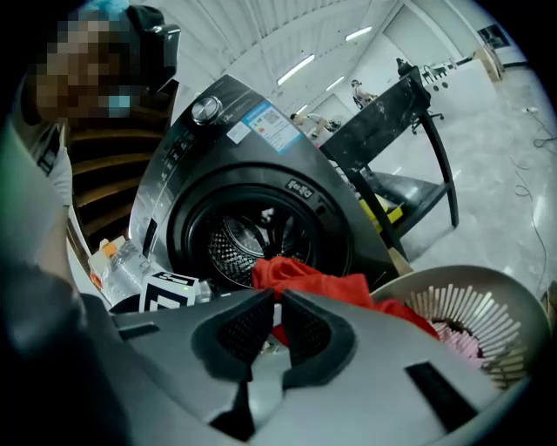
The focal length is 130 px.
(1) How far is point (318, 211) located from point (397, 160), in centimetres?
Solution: 218.7
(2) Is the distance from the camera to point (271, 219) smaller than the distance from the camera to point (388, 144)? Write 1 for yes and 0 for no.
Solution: 0
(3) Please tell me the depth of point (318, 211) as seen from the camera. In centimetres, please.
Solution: 28.0
